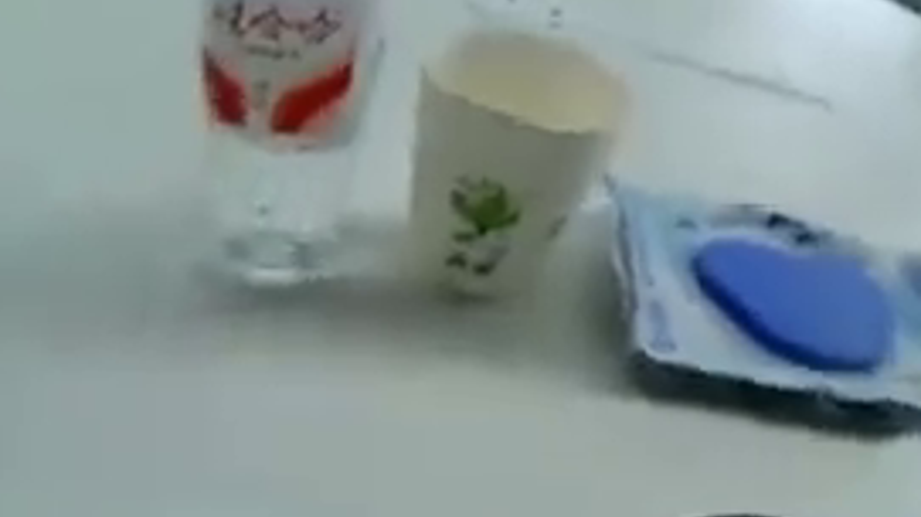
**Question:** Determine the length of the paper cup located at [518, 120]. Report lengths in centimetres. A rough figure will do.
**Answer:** ~10 centimetres

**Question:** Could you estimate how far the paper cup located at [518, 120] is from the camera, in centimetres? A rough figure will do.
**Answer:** ~20 centimetres

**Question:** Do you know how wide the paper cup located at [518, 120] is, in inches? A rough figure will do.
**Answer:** ~2 inches

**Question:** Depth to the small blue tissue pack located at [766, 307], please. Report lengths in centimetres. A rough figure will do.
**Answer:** ~30 centimetres

